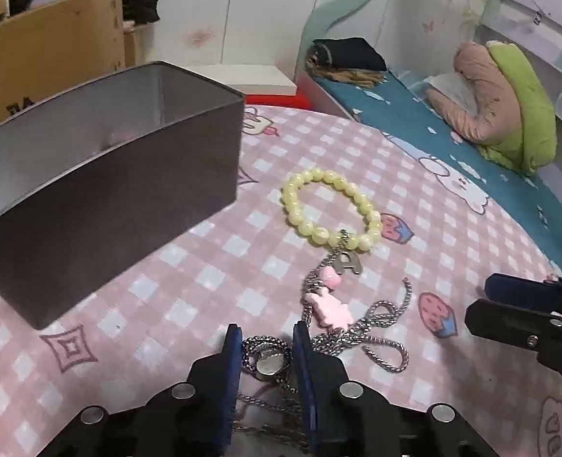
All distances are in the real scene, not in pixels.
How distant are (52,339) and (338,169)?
0.217m

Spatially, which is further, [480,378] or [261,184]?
[261,184]

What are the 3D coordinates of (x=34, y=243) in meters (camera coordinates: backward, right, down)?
(-0.084, -0.091, 0.003)

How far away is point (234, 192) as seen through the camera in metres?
0.177

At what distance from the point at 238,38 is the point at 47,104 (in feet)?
4.432

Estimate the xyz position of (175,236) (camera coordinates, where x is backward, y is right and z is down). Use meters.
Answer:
(-0.156, -0.057, 0.003)

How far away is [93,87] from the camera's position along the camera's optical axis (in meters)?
0.144

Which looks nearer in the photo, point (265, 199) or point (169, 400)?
point (169, 400)

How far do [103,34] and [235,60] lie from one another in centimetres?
87.7

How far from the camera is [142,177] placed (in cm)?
11.4

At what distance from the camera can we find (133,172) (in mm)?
109

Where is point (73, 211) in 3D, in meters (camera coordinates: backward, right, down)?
(-0.093, -0.078, -0.009)

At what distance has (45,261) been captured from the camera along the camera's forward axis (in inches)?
3.63

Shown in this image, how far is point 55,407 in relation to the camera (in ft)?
0.275

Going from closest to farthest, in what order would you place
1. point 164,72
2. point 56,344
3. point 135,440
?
point 135,440 → point 56,344 → point 164,72

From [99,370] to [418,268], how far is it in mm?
184

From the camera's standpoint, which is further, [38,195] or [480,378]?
[480,378]

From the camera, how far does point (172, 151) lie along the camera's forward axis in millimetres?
119

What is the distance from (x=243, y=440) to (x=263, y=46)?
4.987 feet

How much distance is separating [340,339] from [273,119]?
0.204 meters

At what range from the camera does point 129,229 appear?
125 mm

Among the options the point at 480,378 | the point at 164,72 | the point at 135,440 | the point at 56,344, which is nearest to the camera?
the point at 135,440

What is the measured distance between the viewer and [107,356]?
0.350 ft
